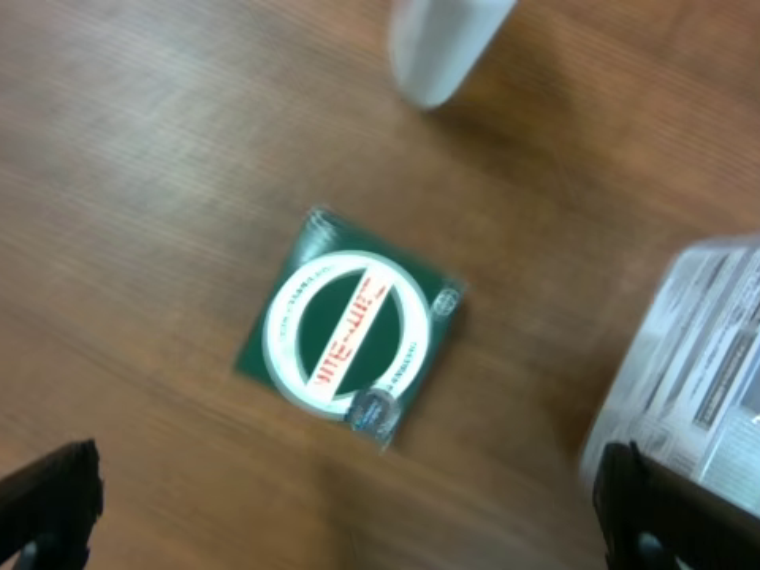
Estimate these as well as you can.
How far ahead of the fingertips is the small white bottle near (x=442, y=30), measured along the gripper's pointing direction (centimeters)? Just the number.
7.9

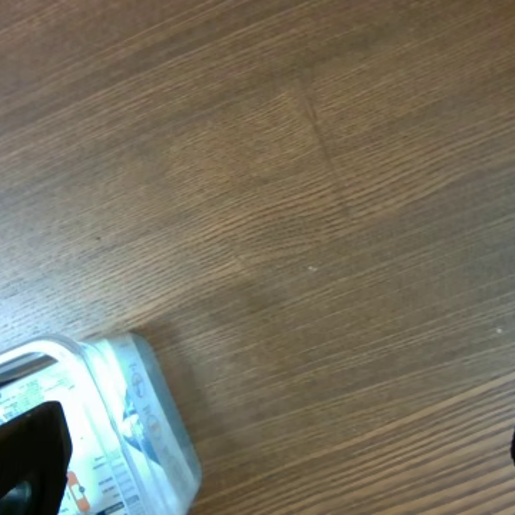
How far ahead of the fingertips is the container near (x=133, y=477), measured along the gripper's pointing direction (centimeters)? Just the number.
10.5

